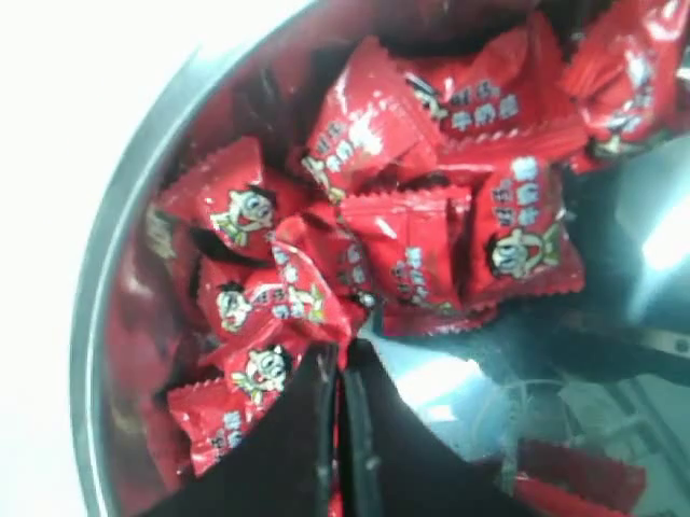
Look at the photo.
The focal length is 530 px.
> The spot at (x=81, y=461) from the red candy located at (x=307, y=284), distance (centimeters)? No need to be exact. Tell me briefly.
9cm or so.
> Not the pixel distance, the real one: how far is the spot at (x=50, y=302) from the spot at (x=260, y=299) (centimeters)? No need to be exact. Tell me briefly.
Somewhere around 10cm.
> Which is further off, the red candy located at (x=307, y=284) or the spot at (x=81, y=461)? Tell me briefly.
That's the spot at (x=81, y=461).
